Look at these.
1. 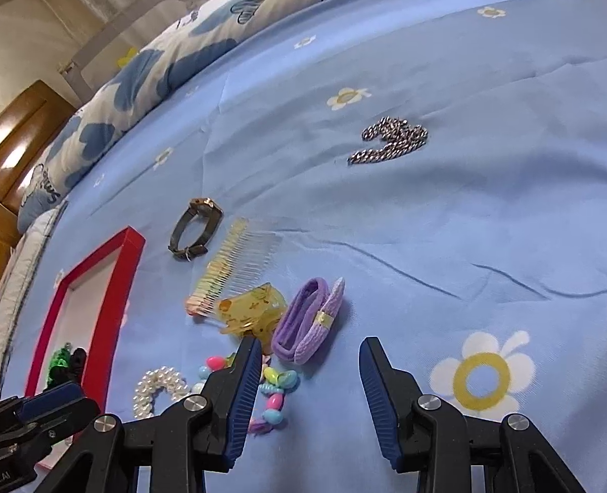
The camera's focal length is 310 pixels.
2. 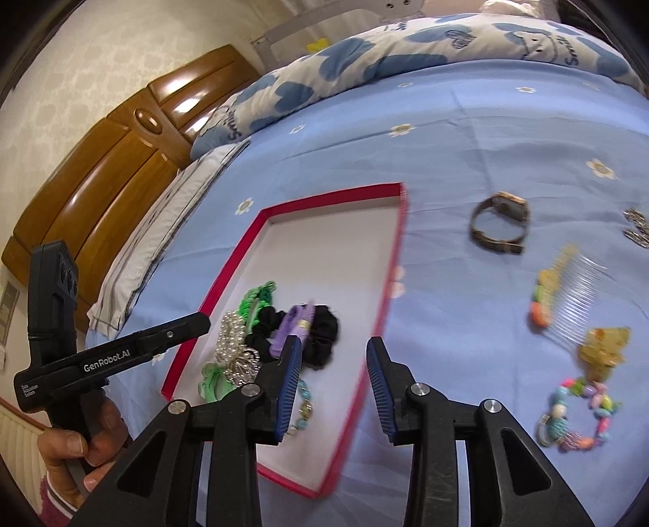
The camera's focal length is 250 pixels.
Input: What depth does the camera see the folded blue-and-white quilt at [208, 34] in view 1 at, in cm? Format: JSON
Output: {"answer_cm": 67.1}
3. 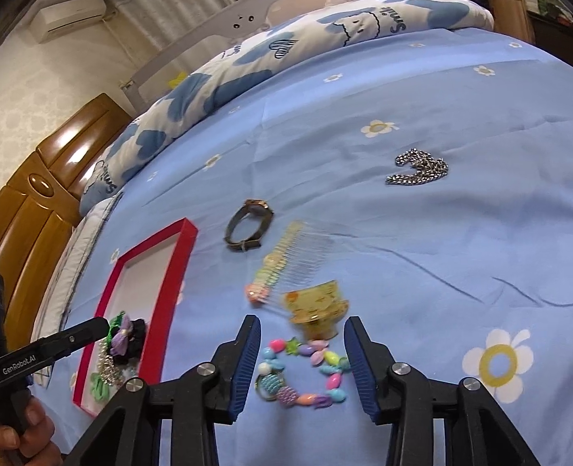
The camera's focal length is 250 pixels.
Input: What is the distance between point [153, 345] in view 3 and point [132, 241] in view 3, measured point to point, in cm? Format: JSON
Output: {"answer_cm": 34.7}
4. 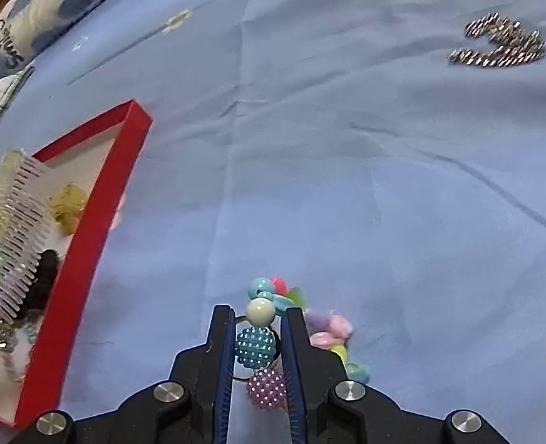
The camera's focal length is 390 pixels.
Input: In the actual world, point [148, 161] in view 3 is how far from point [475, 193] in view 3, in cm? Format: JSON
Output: {"answer_cm": 103.3}
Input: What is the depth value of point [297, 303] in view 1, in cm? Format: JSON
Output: {"answer_cm": 16.6}
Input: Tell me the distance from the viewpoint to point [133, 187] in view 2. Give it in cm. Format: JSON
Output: {"answer_cm": 74.3}
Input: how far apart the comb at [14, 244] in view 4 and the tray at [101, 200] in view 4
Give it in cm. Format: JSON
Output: {"answer_cm": 10.7}
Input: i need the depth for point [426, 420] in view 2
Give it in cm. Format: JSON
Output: {"answer_cm": 6.1}
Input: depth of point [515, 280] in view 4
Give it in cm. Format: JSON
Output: {"answer_cm": 12.8}
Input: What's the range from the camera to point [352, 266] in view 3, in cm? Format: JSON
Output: {"answer_cm": 18.6}
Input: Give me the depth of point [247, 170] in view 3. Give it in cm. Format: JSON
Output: {"answer_cm": 37.2}
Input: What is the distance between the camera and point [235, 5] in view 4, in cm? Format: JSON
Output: {"answer_cm": 37.9}
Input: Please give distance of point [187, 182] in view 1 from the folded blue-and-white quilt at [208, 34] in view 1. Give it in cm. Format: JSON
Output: {"answer_cm": 59.5}
